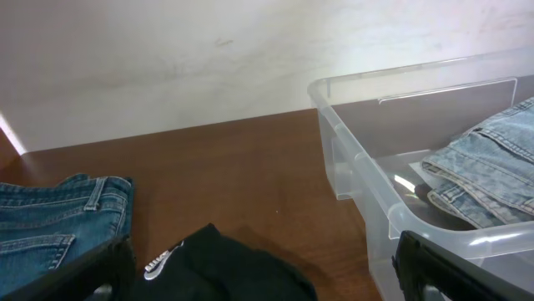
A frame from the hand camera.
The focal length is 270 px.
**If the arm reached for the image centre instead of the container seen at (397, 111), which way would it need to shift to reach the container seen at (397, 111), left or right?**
right

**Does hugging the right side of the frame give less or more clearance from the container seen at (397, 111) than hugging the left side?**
less

